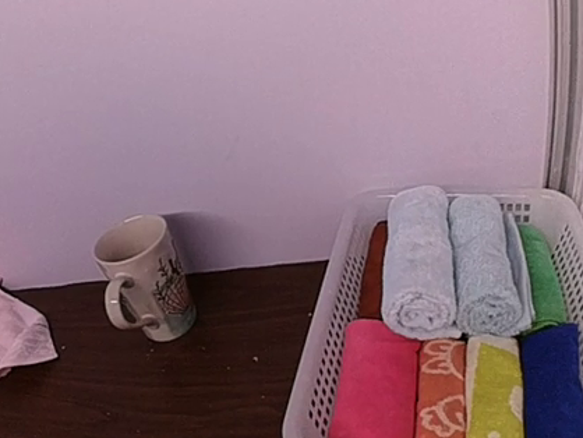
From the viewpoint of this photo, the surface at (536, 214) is 48.5 centimeters away.
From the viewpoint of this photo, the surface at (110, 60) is 49.1 centimeters away.
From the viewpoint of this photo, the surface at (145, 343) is 56.1 centimeters away.
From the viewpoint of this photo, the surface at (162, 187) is 58.4 centimeters away.
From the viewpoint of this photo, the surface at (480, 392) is 34.9 centimeters away.
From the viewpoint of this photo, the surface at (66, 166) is 57.6 centimeters away.
